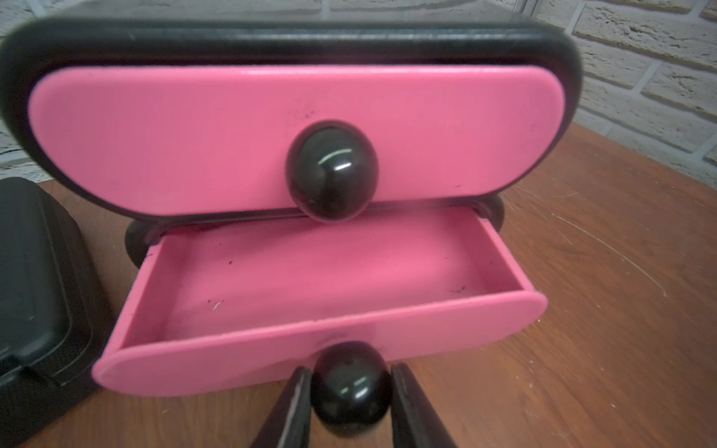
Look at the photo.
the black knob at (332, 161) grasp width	28 millimeters
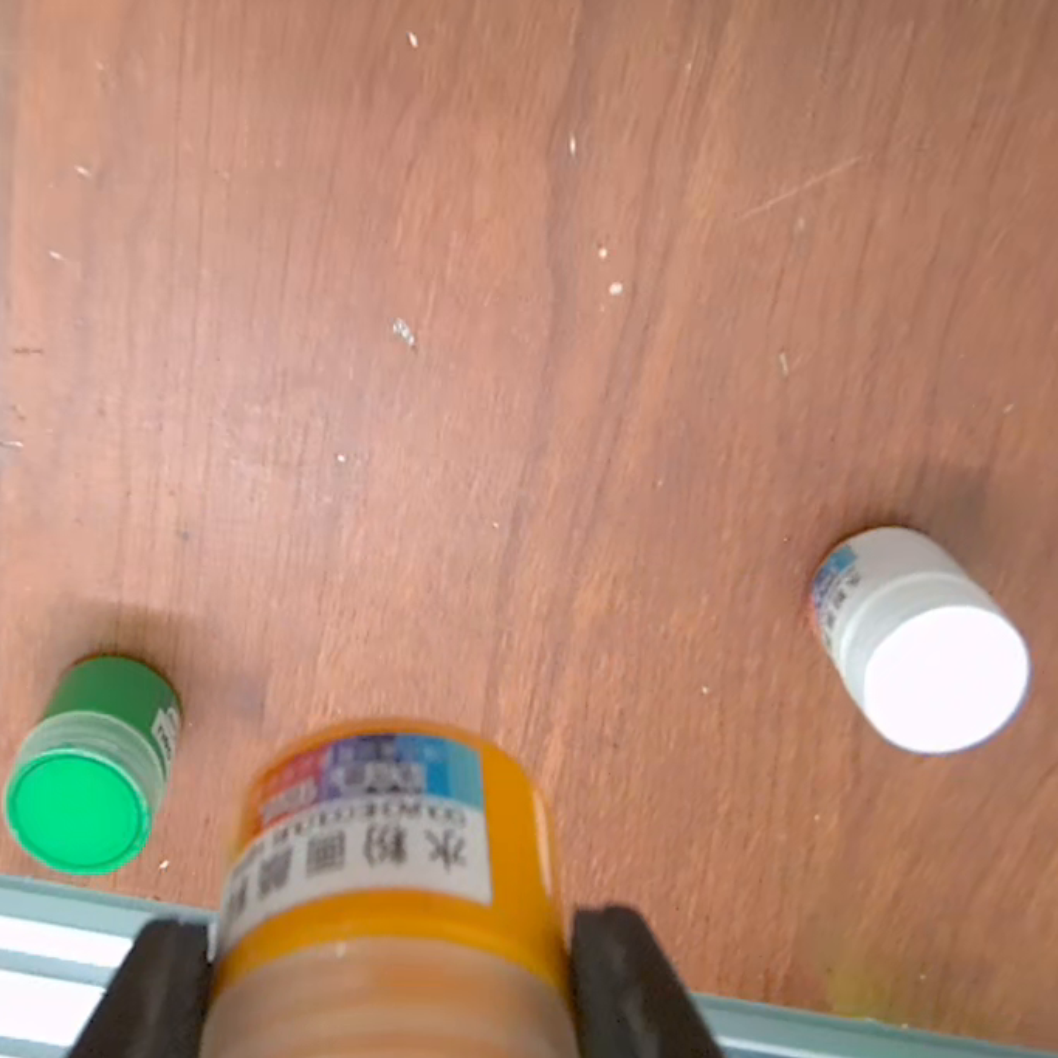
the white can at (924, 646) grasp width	32 millimeters
